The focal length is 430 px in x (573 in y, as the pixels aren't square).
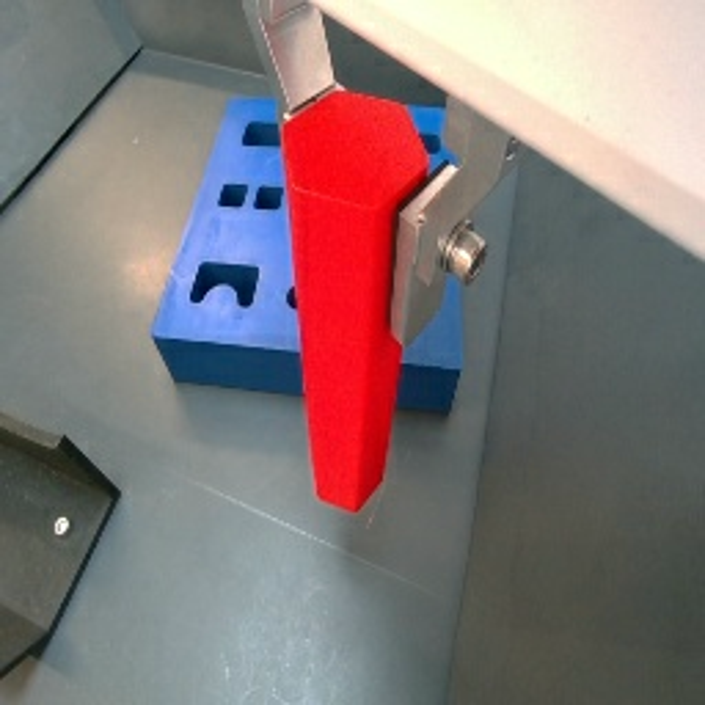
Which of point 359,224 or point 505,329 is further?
point 505,329

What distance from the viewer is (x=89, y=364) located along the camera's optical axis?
37.0 centimetres

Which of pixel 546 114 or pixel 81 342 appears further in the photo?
pixel 81 342

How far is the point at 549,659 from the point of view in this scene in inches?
8.56

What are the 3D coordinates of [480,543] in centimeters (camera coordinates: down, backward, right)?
(9.5, -28.2, 9.0)

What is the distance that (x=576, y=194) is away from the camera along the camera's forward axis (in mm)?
360

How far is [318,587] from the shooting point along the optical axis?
28.8 centimetres

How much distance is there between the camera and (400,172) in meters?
0.11

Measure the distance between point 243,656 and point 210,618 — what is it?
3.0 cm

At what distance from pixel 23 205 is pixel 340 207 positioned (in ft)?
1.64

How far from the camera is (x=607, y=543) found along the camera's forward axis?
220mm

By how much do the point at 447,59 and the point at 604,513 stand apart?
0.22m

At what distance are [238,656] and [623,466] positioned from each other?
24.4 cm

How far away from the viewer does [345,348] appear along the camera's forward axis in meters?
0.14

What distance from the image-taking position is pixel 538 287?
1.137ft

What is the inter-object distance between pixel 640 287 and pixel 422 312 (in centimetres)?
21.8

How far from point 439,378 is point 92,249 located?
1.166 ft

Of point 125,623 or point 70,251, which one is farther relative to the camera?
point 70,251

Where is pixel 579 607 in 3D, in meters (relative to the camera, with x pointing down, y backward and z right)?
(0.098, -0.217, 0.120)

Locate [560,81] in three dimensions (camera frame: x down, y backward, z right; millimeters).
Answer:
(-32, -67, 34)

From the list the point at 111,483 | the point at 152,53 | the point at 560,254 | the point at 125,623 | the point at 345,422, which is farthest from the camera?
the point at 152,53

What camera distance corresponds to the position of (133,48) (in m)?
0.57

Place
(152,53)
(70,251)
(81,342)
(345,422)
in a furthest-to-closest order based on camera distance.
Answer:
(152,53) > (70,251) > (81,342) > (345,422)
